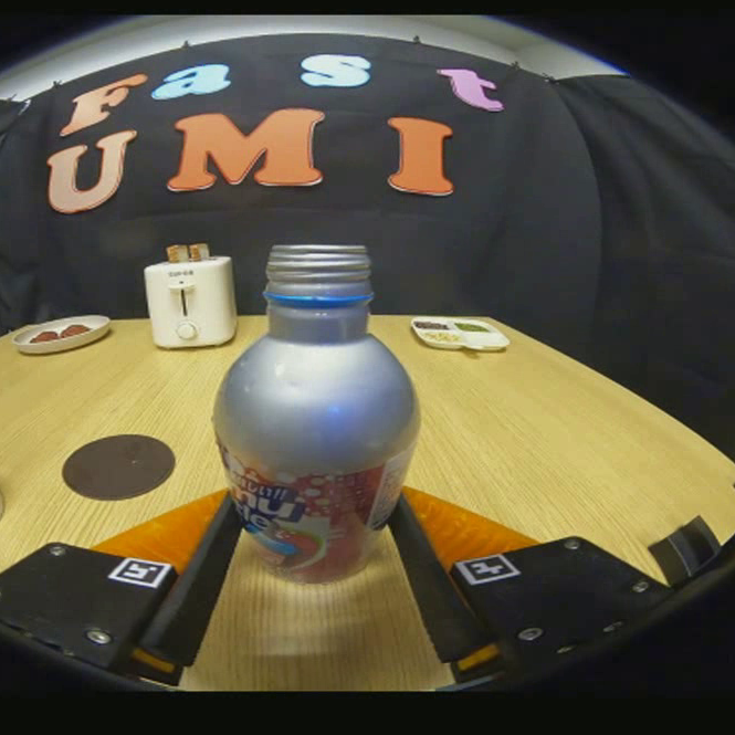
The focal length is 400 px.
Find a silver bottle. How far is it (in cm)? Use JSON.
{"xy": [316, 420], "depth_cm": 9.5}
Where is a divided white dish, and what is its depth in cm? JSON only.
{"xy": [460, 334], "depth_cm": 53.5}
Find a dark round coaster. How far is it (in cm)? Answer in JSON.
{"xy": [118, 466], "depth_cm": 22.2}
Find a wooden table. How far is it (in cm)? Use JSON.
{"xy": [559, 442], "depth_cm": 26.9}
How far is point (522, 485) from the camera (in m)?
0.218
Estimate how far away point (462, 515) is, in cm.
11.9
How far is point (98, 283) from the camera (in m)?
0.696
